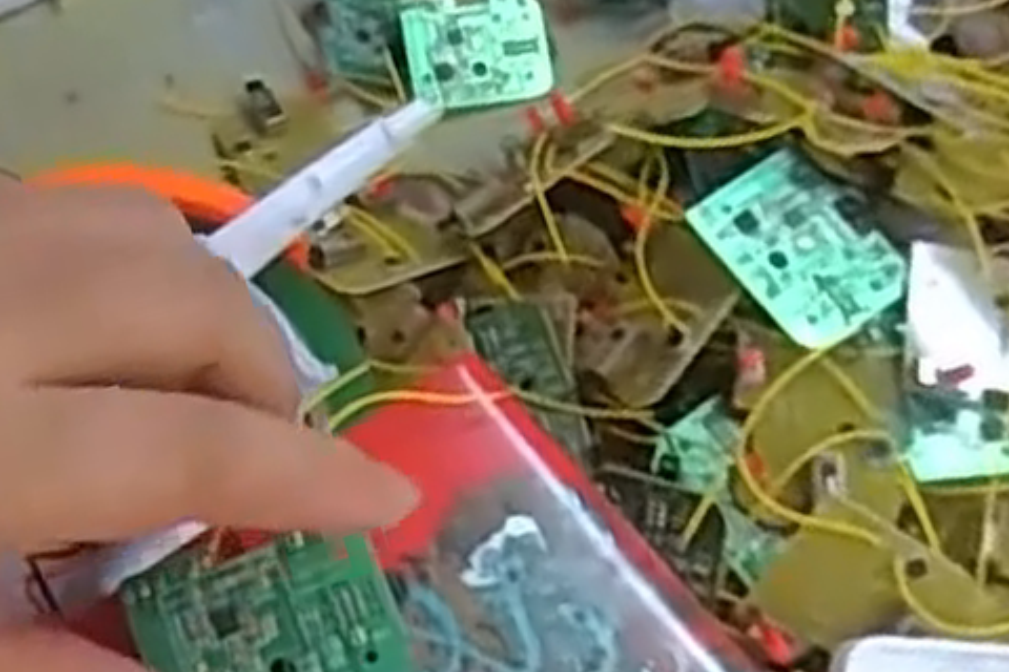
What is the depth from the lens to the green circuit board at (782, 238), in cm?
34.0
